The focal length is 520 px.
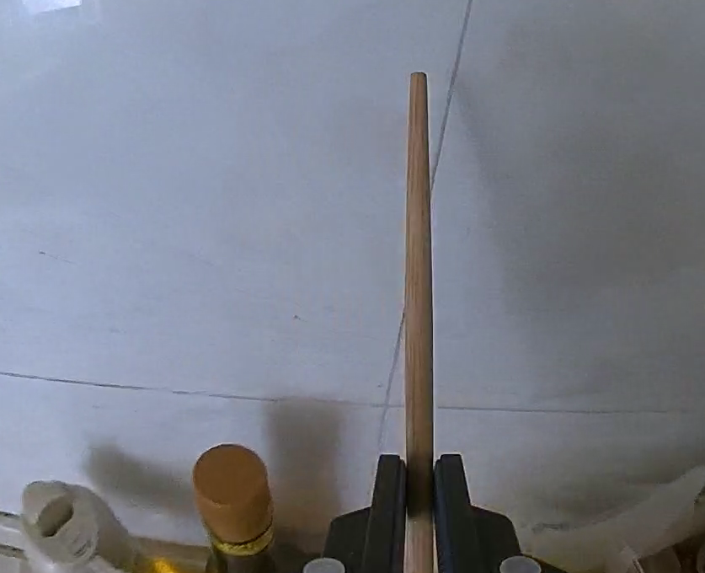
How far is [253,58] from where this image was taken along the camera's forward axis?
0.15 meters

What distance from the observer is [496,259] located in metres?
0.19

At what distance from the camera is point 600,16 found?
5.20 inches

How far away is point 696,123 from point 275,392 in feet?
0.69

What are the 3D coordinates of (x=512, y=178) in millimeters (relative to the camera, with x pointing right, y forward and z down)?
(54, 170, -38)

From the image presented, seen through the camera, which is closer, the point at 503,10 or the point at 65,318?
the point at 503,10

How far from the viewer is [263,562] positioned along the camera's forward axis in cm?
22.6

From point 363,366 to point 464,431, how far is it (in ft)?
0.23

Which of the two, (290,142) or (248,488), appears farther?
(248,488)

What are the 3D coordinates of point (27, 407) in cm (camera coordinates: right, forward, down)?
(-18.9, 25.1, 6.3)

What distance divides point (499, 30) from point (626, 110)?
0.170 ft

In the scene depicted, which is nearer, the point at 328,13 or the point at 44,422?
the point at 328,13

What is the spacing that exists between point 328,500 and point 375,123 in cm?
22.5

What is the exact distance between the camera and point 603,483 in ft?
0.94

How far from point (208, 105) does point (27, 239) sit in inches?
3.91

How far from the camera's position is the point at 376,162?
168mm

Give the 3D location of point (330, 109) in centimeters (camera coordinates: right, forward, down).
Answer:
(-0.8, 15.8, -5.5)

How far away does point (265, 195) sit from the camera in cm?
17.6

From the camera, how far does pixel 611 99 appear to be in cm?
14.9

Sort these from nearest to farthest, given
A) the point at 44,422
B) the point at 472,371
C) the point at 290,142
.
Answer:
the point at 290,142 < the point at 472,371 < the point at 44,422

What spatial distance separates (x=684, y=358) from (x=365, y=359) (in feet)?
0.53

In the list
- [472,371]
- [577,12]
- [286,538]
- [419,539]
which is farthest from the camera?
[286,538]

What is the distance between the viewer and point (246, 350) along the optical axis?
0.727 ft
